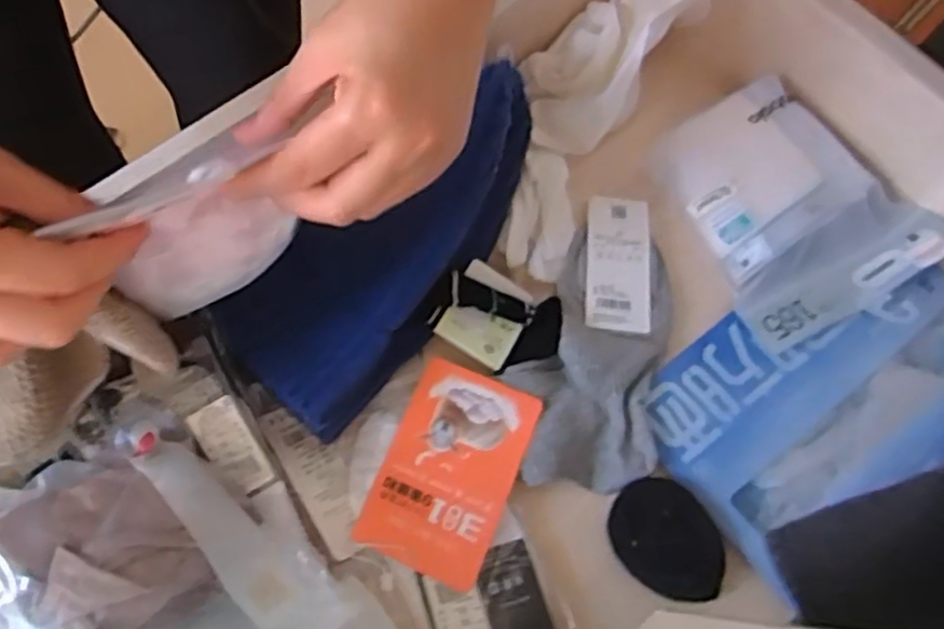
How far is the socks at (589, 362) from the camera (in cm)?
49.0
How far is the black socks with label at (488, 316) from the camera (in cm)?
48.4
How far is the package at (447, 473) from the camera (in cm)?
45.6
